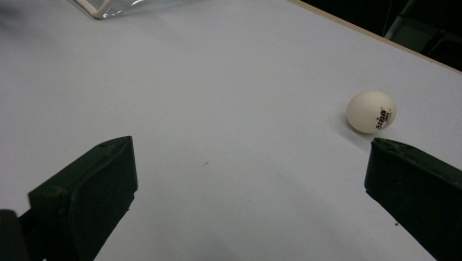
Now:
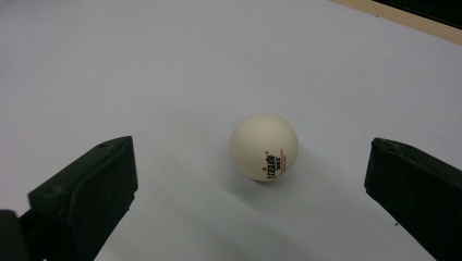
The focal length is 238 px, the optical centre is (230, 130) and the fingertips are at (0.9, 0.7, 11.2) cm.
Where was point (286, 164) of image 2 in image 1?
[390, 119]
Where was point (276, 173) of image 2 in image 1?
[383, 123]
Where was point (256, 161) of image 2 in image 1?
[372, 113]
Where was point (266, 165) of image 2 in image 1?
[379, 116]
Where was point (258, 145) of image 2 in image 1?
[373, 105]
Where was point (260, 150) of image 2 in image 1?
[376, 107]
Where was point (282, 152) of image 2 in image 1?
[390, 110]
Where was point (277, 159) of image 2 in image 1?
[387, 113]
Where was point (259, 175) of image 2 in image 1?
[368, 126]
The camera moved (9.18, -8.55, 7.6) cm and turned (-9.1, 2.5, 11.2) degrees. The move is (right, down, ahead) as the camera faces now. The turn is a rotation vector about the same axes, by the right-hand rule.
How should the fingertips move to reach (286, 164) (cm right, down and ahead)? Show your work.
Same point in image 1: (390, 119)
Lens distortion: small
Without the rotation = (390, 119) rotated by (9.1, -2.5, -11.2) degrees = (371, 51)
Parallax in y = 51 - 164 = -113 px
Pixels from centre = 51 - 130 = -79 px
Depth = (focal length * move down - pixels from centre * move ahead) / parallax = (238 * (-8.55) - (-79) * 7.6) / (-113) = (-2034.9 - (-600.4)) / (-113) = -1434.5 / (-113) = 12.7 cm
Right of the camera = (x - centre x) * depth / focal length = (286 - 230) * 12.7 / 238 = 3.0 cm
Down from the camera = (y - centre y) * depth / focal length = (164 - 130) * 12.7 / 238 = 1.8 cm
From the fingertips = (right, down, depth) - fingertips = (3.0, 1.8, 12.7) - (0.9, 0.7, 11.2) = (2.1, 1.1, 1.5) cm
If I closed now, would that point be between the fingertips? maybe
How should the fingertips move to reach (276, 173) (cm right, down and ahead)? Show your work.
Same point in image 1: (383, 123)
Lens distortion: small
Without the rotation = (383, 123) rotated by (9.1, -2.5, -11.2) degrees = (365, 57)
Parallax in y = 57 - 173 = -116 px
Pixels from centre = 57 - 130 = -73 px
Depth = (focal length * move down - pixels from centre * move ahead) / parallax = (238 * (-8.55) - (-73) * 7.6) / (-116) = (-2034.9 - (-554.8)) / (-116) = -1480.1 / (-116) = 12.8 cm
Right of the camera = (x - centre x) * depth / focal length = (276 - 230) * 12.8 / 238 = 2.5 cm
Down from the camera = (y - centre y) * depth / focal length = (173 - 130) * 12.8 / 238 = 2.3 cm
From the fingertips = (right, down, depth) - fingertips = (2.5, 2.3, 12.8) - (0.9, 0.7, 11.2) = (1.6, 1.6, 1.6) cm
If I closed now, would that point be between the fingertips? no
